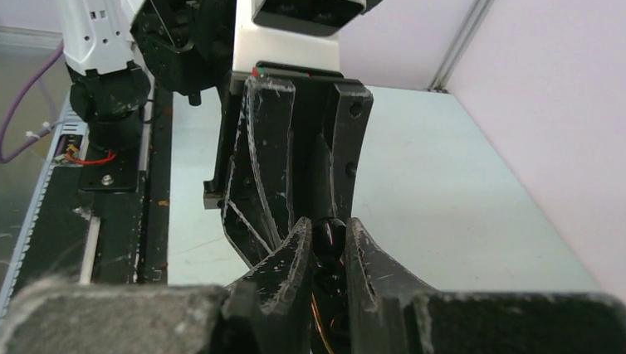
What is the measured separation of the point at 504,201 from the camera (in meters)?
0.70

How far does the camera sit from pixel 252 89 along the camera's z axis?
0.16 meters

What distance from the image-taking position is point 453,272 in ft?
1.80

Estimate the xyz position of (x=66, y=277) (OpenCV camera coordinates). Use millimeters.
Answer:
(-281, 114, 416)

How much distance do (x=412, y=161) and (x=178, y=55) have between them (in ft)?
1.79

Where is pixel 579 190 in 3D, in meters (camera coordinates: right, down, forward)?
(0.499, 0.024, 0.637)

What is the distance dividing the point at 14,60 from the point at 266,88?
715 mm

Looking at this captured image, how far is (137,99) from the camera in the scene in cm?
49.5

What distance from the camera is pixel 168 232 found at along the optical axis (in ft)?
1.61

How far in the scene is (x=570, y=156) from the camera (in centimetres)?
65.3

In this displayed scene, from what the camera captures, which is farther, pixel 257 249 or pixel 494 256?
pixel 494 256

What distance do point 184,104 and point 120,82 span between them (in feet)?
0.67

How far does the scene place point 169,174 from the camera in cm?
56.1

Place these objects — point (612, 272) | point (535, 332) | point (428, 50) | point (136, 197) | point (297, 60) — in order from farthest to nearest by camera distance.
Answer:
1. point (428, 50)
2. point (612, 272)
3. point (136, 197)
4. point (297, 60)
5. point (535, 332)

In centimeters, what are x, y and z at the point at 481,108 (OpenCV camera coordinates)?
(42.0, -17.1, 86.7)

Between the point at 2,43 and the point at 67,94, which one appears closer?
the point at 67,94

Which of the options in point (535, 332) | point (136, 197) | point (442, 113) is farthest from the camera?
point (442, 113)

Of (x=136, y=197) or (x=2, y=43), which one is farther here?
(x=2, y=43)

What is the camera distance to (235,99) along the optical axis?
181 millimetres

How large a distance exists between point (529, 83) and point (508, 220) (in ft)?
1.00

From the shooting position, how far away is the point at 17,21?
2.261ft

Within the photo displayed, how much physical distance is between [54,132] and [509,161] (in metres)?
0.87
